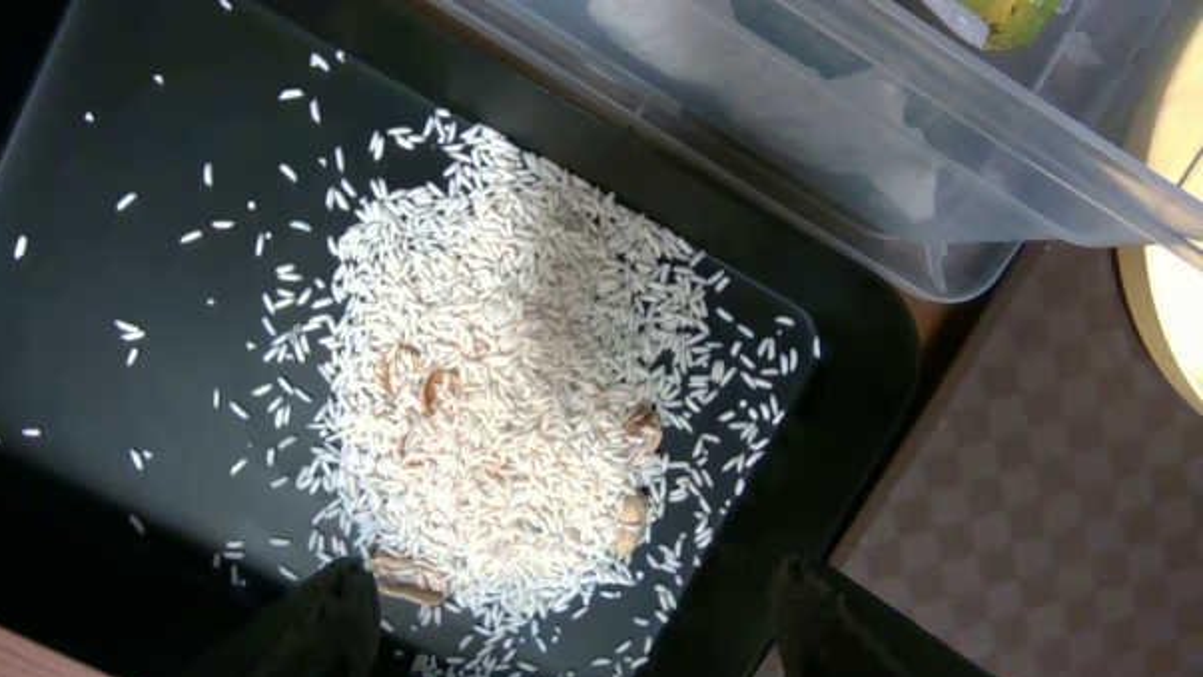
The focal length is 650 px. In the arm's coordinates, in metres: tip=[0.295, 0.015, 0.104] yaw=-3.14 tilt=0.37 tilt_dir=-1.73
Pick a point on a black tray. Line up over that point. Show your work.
Black tray: pixel (46, 300)
Where the gripper would land: (544, 439)
Gap right in the picture: about -0.152 m
Gap up in the picture: about 0.041 m
Picture right, in the arm's axes = (cos(yaw), sin(yaw)) = (cos(-3.14), sin(-3.14)) = (-1.000, -0.002)
Picture up, in the arm's axes = (-sin(yaw), cos(yaw)) = (0.002, -1.000)
Move = gap right * picture right + gap up * picture up = -0.152 * (-1.000, -0.002) + 0.041 * (0.002, -1.000) = (0.152, -0.041) m
Goal = tip + move = (0.295, 0.015) + (0.152, -0.041) = (0.447, -0.026) m
Distance to move = sqrt(0.152^2 + (-0.041)^2) = 0.157 m
Already lined up (within 0.02 m)? 0.157 >= 0.02, so no
